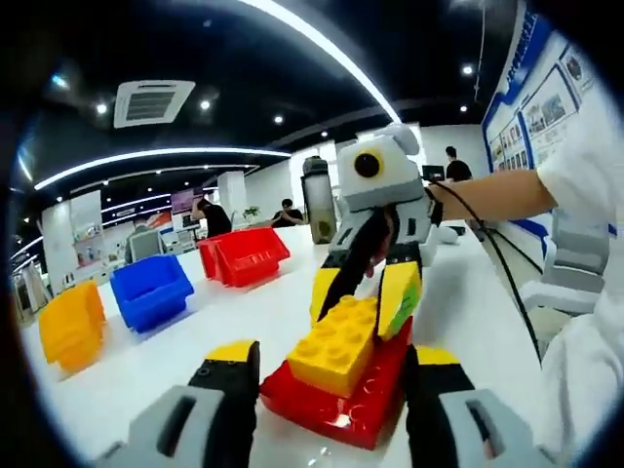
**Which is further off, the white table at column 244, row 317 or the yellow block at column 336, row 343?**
The white table, it's more distant.

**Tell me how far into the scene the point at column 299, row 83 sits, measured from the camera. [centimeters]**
Estimated at 234.4 centimeters.

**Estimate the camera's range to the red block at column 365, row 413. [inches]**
2.5 inches.

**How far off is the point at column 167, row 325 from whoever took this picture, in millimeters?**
It's about 195 millimeters away.

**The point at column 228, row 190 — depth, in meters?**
About 5.112 meters from the camera.

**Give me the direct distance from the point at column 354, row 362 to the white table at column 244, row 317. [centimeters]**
Best guess: 17.2 centimeters.

